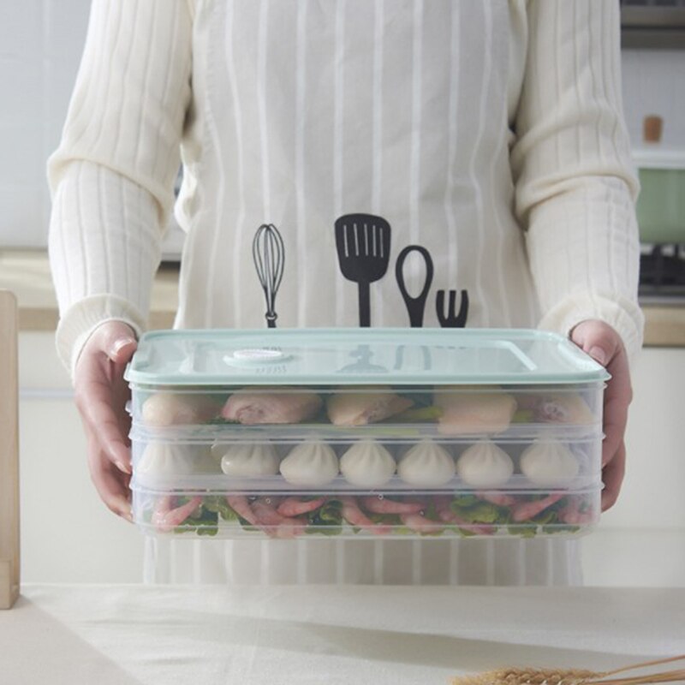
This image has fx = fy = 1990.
[INFO] the stackable food storage box at (x=366, y=431) range from camera: 1.29m
[INFO] camera depth of the bottom tray at (x=370, y=512): 1.32m
[INFO] the mint green lid vs pixel (x=385, y=157) nearer: the mint green lid
[INFO] camera range to pixel (x=414, y=455): 1.30m
[INFO] foreground pick, pixel (x=362, y=215) vs pixel (x=337, y=431): pixel (x=337, y=431)
[INFO] Euclidean the bottom tray at (x=370, y=512)–the stackable food storage box at (x=366, y=431): 0.06m
[INFO] spatial distance the mint green lid at (x=361, y=359) to pixel (x=414, y=455): 0.08m
